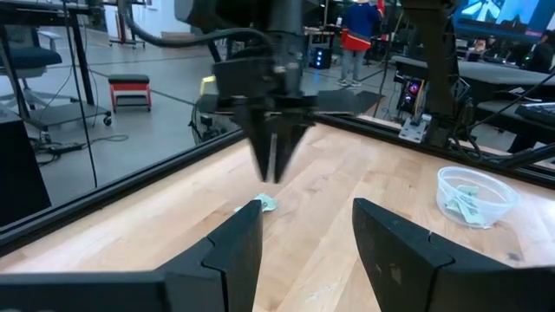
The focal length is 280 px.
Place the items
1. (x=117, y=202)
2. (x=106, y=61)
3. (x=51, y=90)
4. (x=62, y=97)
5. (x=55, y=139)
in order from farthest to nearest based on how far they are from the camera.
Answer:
(x=106, y=61) > (x=51, y=90) > (x=62, y=97) > (x=55, y=139) > (x=117, y=202)

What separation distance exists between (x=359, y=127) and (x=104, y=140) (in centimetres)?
202.0

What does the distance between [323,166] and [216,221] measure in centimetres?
24.6

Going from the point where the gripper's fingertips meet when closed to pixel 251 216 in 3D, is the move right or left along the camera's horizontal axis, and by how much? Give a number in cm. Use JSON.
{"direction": "left", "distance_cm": 1.9}

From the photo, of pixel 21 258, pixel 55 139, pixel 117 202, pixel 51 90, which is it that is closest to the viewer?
pixel 21 258

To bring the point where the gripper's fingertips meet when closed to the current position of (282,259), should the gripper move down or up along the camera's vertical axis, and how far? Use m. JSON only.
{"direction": "down", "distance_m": 0.097}

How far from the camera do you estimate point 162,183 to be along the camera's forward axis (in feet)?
1.414

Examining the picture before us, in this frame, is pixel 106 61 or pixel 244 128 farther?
pixel 106 61

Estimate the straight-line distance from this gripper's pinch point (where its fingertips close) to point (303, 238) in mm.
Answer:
261

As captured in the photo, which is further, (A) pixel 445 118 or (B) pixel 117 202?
(A) pixel 445 118

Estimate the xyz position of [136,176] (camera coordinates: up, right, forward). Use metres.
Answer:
(-0.026, -0.210, 0.409)

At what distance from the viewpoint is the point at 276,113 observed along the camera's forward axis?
11.79 inches

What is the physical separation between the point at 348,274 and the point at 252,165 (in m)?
0.260

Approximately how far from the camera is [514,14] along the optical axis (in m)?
1.108

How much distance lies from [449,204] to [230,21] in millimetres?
399

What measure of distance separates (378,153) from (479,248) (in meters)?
0.280

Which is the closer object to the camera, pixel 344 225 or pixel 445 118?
pixel 344 225

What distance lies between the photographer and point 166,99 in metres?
3.080

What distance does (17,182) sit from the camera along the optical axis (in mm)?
1133

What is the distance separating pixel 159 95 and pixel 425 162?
312.3 centimetres

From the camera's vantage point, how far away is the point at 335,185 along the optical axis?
48.2 centimetres

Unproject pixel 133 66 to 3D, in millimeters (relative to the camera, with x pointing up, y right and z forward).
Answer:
(1283, -2034, 3864)

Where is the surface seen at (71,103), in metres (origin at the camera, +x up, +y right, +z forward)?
(0.472, -1.778, 2.373)

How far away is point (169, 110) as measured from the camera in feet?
9.151

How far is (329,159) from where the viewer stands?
562 millimetres

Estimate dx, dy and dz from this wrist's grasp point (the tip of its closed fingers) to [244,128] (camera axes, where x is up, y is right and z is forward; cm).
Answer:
(5.2, -4.8, 19.8)

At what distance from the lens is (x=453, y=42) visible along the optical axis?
1.574 feet
